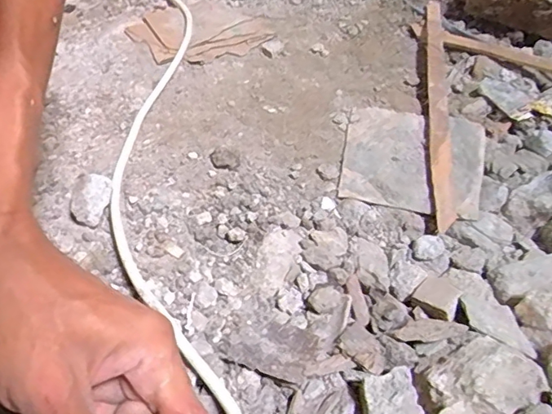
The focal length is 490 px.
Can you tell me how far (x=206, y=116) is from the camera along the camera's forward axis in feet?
1.928

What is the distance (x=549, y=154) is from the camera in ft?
1.784

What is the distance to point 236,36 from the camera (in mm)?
717

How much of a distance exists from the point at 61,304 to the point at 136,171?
31.5cm

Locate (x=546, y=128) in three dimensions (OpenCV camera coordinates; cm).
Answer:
(31.5, -9.2, 57.2)

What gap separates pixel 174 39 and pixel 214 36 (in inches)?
2.30

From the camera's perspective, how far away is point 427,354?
1.219 ft

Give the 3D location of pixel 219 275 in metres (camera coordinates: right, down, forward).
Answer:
(-0.048, 0.059, 0.417)

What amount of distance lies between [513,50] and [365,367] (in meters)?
0.520

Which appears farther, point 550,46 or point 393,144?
point 550,46

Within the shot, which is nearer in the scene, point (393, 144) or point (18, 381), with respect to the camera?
point (18, 381)

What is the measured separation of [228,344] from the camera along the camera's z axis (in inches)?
14.72

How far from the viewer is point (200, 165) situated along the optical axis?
525mm

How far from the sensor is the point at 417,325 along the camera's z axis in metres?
0.380

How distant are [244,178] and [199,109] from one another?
14.0 cm

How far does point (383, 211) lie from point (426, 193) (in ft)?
0.165

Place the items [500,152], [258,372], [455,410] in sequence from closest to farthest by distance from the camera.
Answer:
1. [455,410]
2. [258,372]
3. [500,152]

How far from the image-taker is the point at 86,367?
0.724 ft

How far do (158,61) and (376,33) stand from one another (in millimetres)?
318

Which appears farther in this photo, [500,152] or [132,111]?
[132,111]

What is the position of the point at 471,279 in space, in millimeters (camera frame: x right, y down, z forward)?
(167, 62, 420)

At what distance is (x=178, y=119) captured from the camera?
585 mm

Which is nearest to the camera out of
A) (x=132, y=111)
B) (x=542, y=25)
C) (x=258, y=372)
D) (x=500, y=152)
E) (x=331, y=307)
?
(x=258, y=372)
